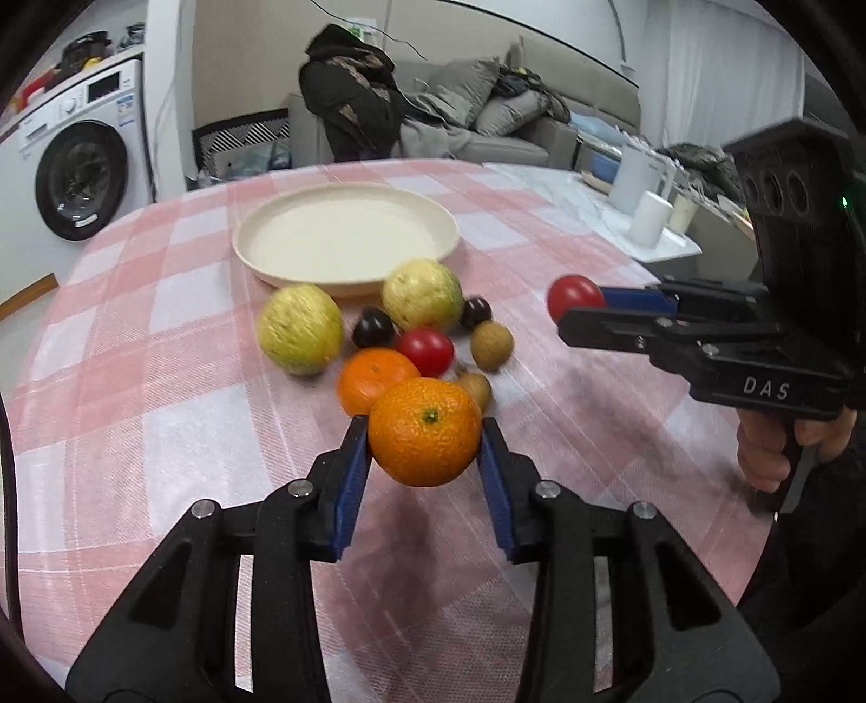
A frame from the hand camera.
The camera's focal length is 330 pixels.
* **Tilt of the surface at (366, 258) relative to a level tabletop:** 1°
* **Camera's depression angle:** 46°
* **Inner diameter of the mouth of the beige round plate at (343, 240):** 7 inches
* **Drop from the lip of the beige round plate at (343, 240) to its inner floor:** 1 inch
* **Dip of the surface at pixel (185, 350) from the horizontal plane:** 0°
